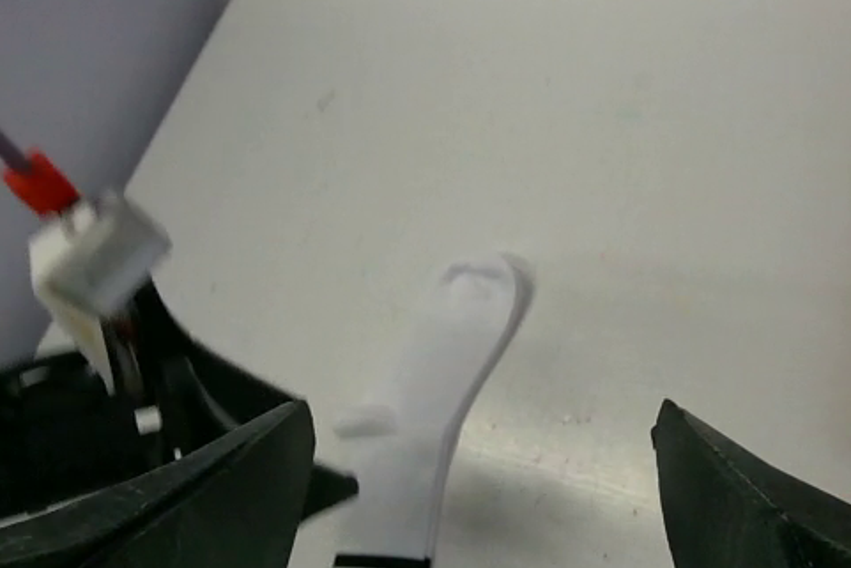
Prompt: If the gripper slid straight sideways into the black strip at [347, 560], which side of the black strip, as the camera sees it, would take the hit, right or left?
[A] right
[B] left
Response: A

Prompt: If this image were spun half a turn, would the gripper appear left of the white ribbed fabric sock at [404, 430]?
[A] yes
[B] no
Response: A

